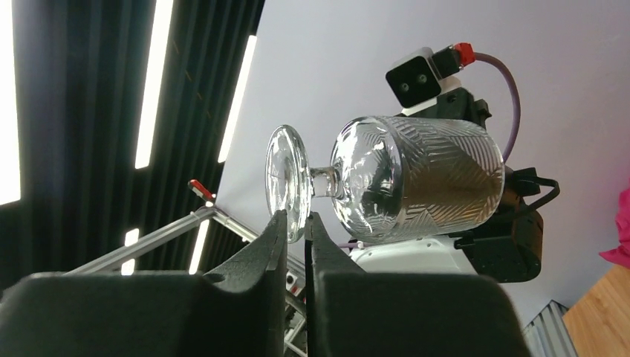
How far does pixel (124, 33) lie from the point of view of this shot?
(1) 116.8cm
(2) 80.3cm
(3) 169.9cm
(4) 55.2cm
3
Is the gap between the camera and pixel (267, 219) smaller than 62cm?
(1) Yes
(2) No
2
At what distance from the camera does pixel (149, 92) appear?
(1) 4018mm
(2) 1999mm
2
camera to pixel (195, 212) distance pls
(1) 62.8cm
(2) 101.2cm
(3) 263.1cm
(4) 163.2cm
2
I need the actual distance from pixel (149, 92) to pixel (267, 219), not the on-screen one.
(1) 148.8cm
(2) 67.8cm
1
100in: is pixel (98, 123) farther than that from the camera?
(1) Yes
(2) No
2
